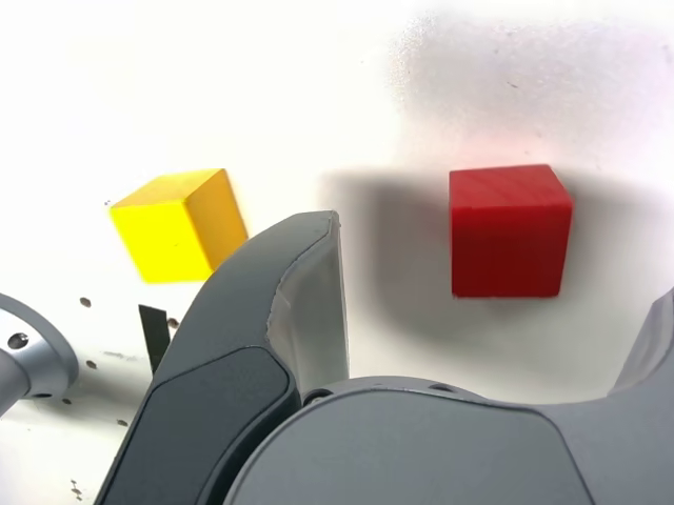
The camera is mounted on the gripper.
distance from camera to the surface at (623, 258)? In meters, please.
Somewhere near 0.184 meters.
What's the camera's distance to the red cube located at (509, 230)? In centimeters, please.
Around 14.4 centimeters.
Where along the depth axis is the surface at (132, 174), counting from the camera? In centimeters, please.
The camera is 21.5 centimeters from the surface at (132, 174).
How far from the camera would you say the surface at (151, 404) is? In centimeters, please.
Its depth is about 6.8 centimeters.
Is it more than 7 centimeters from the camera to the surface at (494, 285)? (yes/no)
yes
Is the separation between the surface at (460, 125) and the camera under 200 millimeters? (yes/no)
yes
